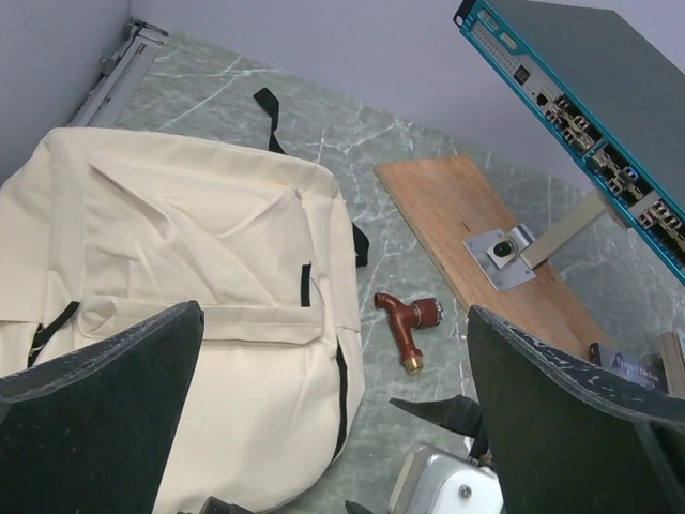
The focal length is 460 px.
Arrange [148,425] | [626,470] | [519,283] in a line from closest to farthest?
[626,470] → [148,425] → [519,283]

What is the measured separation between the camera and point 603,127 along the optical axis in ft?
1.370

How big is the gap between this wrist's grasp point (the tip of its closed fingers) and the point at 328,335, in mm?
367

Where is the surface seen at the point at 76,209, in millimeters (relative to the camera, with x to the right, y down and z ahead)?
(-252, -45, 440)

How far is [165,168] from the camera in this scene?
47.4cm

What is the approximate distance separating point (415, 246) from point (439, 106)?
1.073ft

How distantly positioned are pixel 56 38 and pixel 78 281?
0.989 feet

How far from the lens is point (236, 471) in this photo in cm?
37.9

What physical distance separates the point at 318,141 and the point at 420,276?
27.5cm

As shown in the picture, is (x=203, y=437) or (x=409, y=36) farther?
(x=409, y=36)

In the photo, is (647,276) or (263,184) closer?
(263,184)

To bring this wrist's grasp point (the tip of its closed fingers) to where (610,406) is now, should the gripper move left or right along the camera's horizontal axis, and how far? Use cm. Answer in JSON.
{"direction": "right", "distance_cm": 4.4}

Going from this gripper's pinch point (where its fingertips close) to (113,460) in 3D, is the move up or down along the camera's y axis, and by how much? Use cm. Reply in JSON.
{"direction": "down", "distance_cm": 2.4}

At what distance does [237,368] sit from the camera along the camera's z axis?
45.5 cm

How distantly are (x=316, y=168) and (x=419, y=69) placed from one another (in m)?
0.372

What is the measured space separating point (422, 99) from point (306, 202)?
0.416 metres

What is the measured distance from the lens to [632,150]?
41.0 cm

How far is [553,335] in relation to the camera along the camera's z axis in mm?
672

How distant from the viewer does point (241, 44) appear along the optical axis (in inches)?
31.36

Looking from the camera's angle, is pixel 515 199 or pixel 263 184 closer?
pixel 263 184

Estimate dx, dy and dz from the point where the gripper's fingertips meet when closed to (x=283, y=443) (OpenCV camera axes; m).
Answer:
(-0.050, 0.150, 0.267)

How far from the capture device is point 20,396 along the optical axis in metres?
0.073

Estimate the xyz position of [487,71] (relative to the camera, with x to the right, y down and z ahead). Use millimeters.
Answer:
(254, -324, 800)

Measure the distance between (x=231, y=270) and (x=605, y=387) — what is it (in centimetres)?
40.8

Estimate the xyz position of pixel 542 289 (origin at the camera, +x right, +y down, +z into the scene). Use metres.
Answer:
(0.316, 0.052, 0.723)

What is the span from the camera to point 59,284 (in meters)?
0.436

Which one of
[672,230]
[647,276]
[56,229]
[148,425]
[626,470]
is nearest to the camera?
[626,470]
